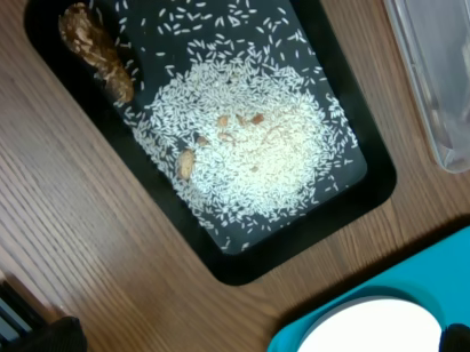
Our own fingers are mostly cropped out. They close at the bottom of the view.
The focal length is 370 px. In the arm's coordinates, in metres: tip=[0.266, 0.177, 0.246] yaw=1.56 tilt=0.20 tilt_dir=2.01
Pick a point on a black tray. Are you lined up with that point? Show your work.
Black tray: at (238, 269)
Spot straight below the gripper: (214, 143)
Gap right in the picture: about 0.018 m
Gap up in the picture: about -0.122 m
Picture right, in the arm's axes = (cos(yaw), sin(yaw)) = (cos(1.56), sin(1.56)) = (0.011, 1.000)
Picture up, in the arm's axes = (-sin(yaw), cos(yaw)) = (-1.000, 0.011)
Move = gap right * picture right + gap up * picture up = 0.018 * (0.011, 1.000) + (-0.122) * (-1.000, 0.011) = (0.122, 0.017) m
New position = tip + move = (0.266, 0.177) + (0.122, 0.017) = (0.388, 0.194) m
Length of the move = sqrt(0.122^2 + 0.017^2) = 0.123 m
Lined up (within 0.02 m)? 0.123 >= 0.02, so no
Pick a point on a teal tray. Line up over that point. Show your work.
Teal tray: at (460, 278)
Spot straight below the gripper: (214, 143)
Gap right in the picture: about 0.278 m
Gap up in the picture: about -0.165 m
Picture right, in the arm's axes = (cos(yaw), sin(yaw)) = (cos(1.56), sin(1.56)) = (0.011, 1.000)
Picture up, in the arm's axes = (-sin(yaw), cos(yaw)) = (-1.000, 0.011)
Move = gap right * picture right + gap up * picture up = 0.278 * (0.011, 1.000) + (-0.165) * (-1.000, 0.011) = (0.168, 0.276) m
New position = tip + move = (0.266, 0.177) + (0.168, 0.276) = (0.434, 0.453) m
Length of the move = sqrt(0.168^2 + 0.276^2) = 0.323 m
Lined up already (within 0.02 m)? 0.323 >= 0.02, so no
